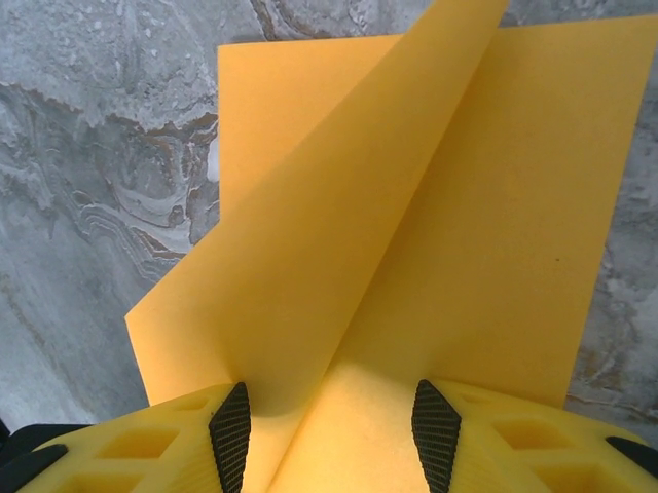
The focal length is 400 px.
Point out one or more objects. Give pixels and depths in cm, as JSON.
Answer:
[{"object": "paper", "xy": [494, 227], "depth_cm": 7.7}]

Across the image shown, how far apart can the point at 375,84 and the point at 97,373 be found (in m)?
0.186

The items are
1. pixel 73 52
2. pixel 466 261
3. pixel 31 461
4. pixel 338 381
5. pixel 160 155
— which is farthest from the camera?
pixel 73 52

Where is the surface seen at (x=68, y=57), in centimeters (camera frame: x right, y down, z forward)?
(-10.5, -7.6, 16.0)

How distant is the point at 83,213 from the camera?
172 mm

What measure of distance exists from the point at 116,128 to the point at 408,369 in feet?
0.437

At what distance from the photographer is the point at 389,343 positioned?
0.305 ft

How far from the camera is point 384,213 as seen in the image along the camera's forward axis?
87mm

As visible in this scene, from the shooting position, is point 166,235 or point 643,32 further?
point 166,235

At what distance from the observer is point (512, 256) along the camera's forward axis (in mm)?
76

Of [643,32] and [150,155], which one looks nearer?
[643,32]

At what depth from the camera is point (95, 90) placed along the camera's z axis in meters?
0.152

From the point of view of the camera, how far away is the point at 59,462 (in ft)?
0.197

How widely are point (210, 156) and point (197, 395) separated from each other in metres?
0.071

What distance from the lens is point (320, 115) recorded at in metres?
0.096

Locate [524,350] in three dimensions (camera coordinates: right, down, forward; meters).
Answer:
(0.038, 0.020, 0.078)

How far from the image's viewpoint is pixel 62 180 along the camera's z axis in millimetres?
179

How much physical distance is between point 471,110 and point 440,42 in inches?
0.55
